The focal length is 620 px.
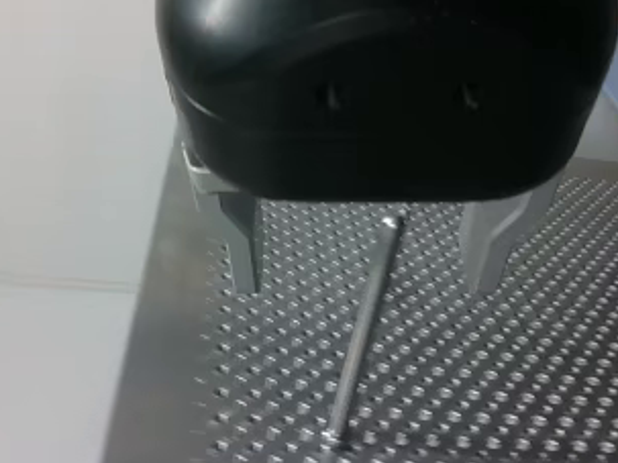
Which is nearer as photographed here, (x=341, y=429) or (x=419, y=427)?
(x=341, y=429)

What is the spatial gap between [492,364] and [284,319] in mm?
156

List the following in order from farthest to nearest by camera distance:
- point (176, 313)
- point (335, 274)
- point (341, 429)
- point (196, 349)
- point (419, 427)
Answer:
1. point (335, 274)
2. point (176, 313)
3. point (196, 349)
4. point (419, 427)
5. point (341, 429)

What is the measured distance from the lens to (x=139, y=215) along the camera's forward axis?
1354 mm

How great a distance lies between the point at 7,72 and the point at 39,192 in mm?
257

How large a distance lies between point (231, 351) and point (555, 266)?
334 millimetres

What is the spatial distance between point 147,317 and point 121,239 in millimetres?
999

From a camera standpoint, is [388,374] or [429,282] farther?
[429,282]

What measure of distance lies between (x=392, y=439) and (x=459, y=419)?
0.053 meters

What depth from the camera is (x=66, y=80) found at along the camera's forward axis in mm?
1172

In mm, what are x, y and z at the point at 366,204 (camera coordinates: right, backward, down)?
(58, -624, -27)

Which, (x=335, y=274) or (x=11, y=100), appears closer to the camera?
(x=335, y=274)

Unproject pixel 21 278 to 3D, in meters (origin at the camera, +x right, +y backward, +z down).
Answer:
(-0.653, -1.422, 0.107)

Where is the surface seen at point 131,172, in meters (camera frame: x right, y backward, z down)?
(-0.366, -1.291, -0.122)

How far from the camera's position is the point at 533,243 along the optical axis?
2.009 ft

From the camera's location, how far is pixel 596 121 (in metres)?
1.284

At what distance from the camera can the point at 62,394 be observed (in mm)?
1180

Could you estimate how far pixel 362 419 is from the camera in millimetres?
387

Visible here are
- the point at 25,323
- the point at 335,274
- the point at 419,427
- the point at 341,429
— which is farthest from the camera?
the point at 25,323

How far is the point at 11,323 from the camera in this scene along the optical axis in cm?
131.5

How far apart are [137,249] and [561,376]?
111.3 centimetres

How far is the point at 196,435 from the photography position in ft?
1.175

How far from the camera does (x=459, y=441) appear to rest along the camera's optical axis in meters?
0.389
